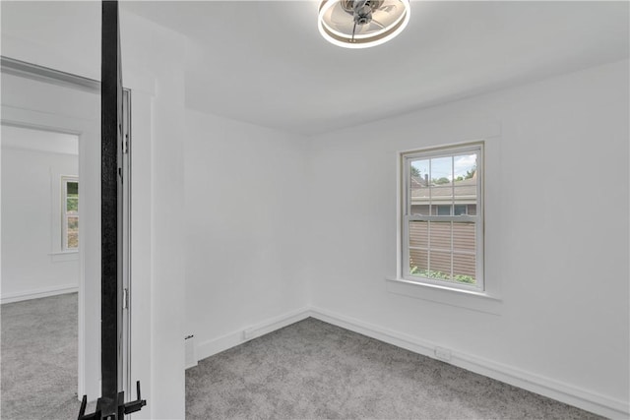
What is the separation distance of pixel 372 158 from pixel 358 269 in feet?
4.26

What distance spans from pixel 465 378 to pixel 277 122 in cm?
309

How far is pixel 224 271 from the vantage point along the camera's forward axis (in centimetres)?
321

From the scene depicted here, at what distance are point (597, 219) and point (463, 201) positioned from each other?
95cm

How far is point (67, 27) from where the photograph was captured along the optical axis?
135 cm

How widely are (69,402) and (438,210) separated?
309cm

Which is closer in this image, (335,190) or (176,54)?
(176,54)

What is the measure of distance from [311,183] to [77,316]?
2888 mm

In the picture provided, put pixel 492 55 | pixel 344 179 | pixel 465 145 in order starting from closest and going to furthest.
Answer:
pixel 492 55 < pixel 465 145 < pixel 344 179

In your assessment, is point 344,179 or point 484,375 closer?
point 484,375

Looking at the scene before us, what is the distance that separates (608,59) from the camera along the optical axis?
2.00 metres

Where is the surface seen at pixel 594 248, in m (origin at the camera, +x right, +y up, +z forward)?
(1.97, -0.27, 2.12)

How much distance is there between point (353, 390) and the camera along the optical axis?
241 centimetres

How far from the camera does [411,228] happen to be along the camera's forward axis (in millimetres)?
3223

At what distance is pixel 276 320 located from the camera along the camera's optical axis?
3.62 m

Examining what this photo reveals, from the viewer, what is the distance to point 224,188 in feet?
10.5

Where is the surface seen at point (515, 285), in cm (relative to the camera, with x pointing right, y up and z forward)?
(164, -62, 246)

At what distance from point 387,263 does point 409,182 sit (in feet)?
2.99

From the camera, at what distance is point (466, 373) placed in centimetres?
263

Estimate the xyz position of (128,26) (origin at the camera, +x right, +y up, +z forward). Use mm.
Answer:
(-953, 940, 1534)

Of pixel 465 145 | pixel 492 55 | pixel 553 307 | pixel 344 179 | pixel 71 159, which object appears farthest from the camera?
pixel 344 179

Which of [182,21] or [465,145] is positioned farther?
[465,145]

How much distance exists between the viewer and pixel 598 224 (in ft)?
6.90
